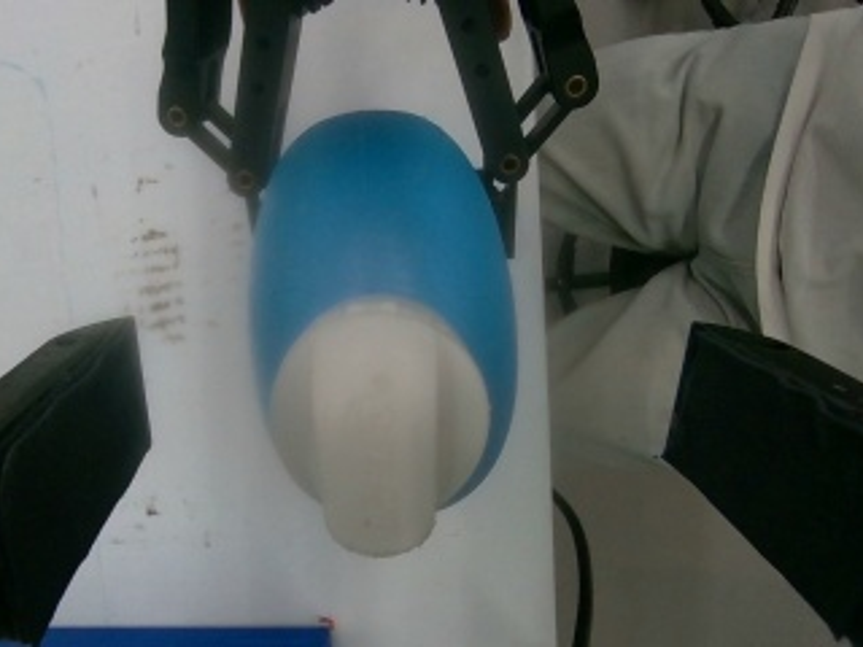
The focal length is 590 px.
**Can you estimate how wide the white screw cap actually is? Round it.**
3 cm.

